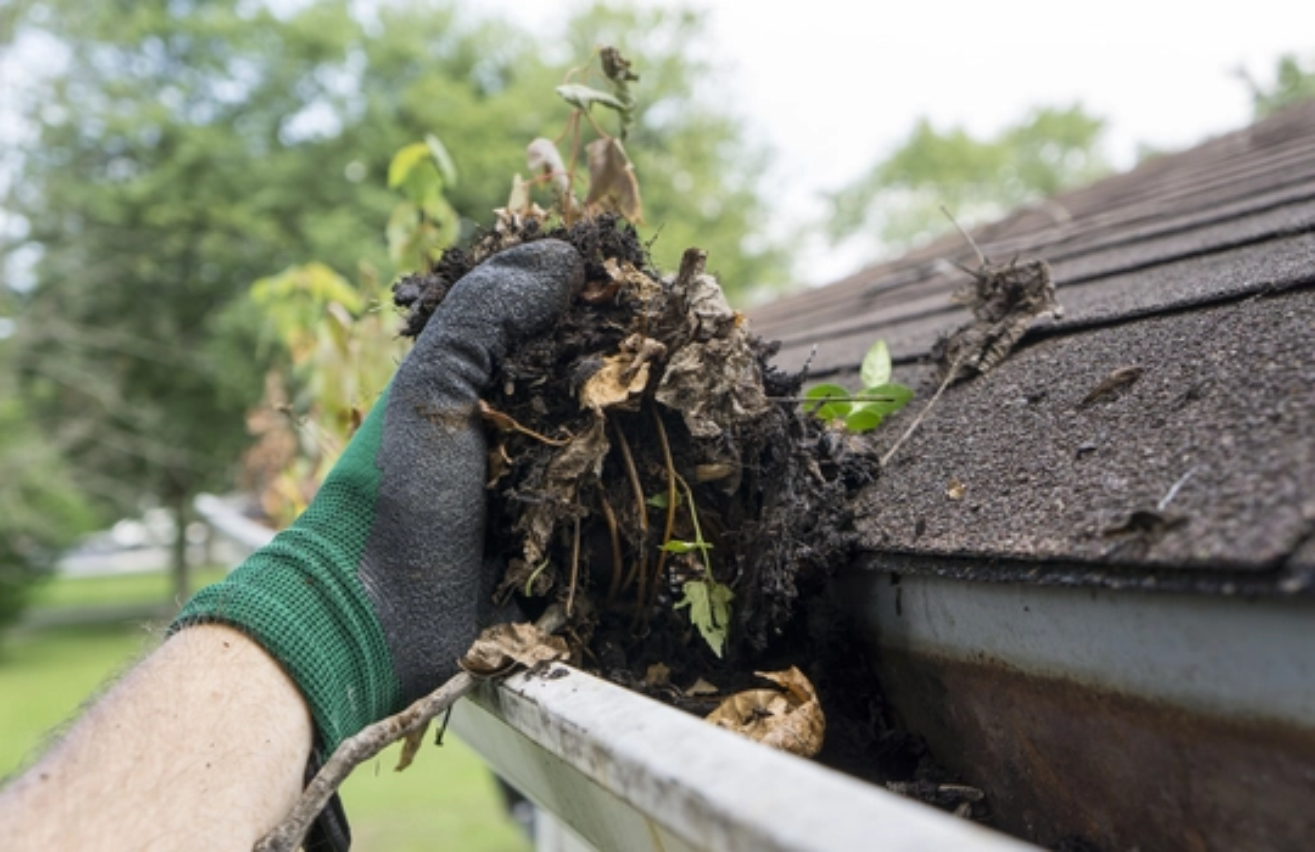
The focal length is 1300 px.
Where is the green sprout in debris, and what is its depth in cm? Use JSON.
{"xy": [702, 587], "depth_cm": 42.8}
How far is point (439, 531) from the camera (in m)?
0.430
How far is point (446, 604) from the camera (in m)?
0.430
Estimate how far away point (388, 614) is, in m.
0.423
